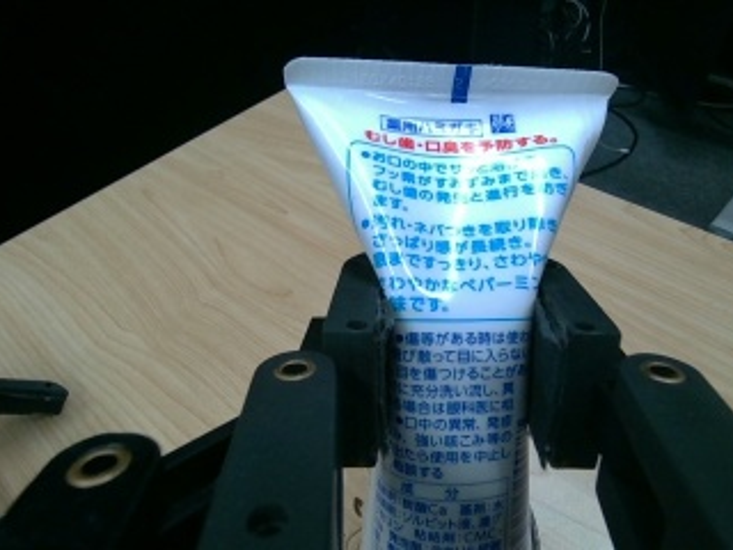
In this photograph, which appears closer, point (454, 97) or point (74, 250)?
point (454, 97)

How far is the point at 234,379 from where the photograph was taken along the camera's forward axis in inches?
12.79

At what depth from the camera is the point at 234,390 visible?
31.9 cm

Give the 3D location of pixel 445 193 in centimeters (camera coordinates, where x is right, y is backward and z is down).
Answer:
(1.4, -8.9, -1.5)

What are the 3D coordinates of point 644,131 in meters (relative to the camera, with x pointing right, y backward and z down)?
(0.879, -1.494, -0.452)

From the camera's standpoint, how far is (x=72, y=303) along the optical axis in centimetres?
39.1

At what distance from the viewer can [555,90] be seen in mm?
94

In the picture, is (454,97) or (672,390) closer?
(672,390)

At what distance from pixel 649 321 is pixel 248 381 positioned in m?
0.26

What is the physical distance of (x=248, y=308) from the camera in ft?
1.19

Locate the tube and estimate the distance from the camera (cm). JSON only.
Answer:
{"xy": [454, 241], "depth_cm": 8.8}

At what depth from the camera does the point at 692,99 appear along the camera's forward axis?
1.29 metres

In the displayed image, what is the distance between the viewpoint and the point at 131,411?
319 mm

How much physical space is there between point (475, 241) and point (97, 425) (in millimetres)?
308

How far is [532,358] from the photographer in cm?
8.8

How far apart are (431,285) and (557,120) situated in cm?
4.0

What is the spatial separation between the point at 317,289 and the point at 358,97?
280mm

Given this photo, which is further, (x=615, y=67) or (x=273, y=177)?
(x=615, y=67)
